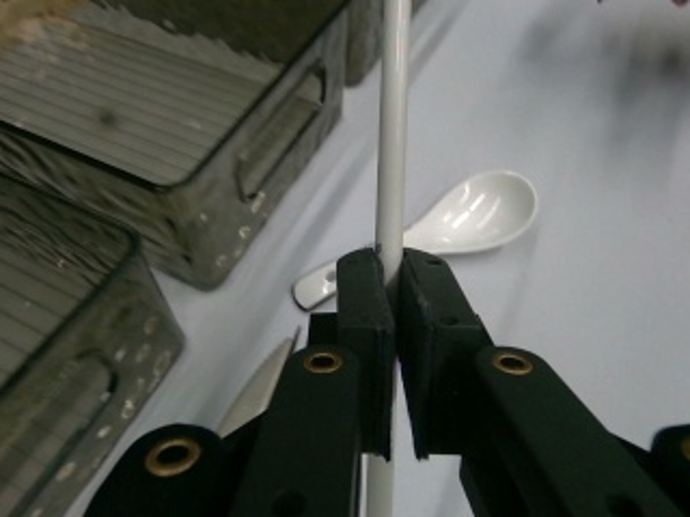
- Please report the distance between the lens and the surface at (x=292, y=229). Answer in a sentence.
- The estimated depth of the surface at (x=292, y=229) from the camera is 252 mm.
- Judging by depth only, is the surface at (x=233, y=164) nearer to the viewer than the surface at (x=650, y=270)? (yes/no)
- yes
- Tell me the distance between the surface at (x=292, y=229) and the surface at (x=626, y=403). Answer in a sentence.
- The distance from the surface at (x=292, y=229) to the surface at (x=626, y=403) is 180 mm.
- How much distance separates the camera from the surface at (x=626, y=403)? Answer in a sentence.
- The surface at (x=626, y=403) has a depth from the camera of 208 mm.
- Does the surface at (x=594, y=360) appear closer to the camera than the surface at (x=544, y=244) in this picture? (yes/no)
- yes
